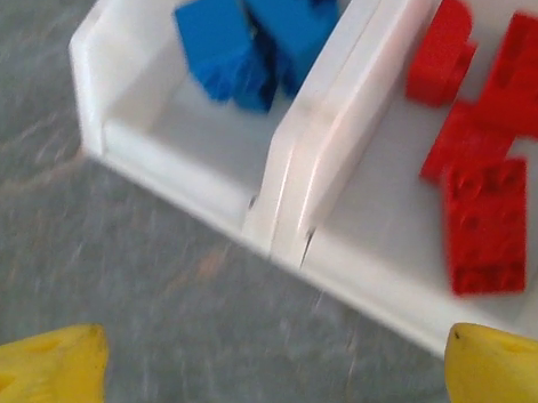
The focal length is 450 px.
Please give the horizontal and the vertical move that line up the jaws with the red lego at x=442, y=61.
Shift it 7.9 cm to the right and 3.0 cm up.

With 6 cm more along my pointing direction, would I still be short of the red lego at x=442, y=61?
yes

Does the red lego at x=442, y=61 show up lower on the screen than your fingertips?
No.

